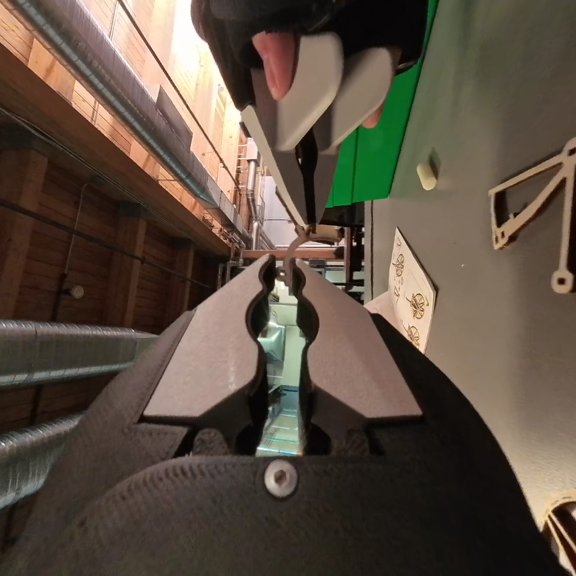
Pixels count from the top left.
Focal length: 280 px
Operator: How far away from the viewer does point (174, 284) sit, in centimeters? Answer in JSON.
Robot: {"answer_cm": 457.3}
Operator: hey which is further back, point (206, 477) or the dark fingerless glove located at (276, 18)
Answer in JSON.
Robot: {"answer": "dark fingerless glove located at (276, 18)"}
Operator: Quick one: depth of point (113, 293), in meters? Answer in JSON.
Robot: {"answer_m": 3.326}
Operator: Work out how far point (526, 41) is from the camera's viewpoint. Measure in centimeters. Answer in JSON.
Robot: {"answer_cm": 10.9}
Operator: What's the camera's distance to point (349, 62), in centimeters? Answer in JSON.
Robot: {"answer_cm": 12.7}
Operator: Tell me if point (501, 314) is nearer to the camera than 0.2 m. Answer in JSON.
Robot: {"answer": true}
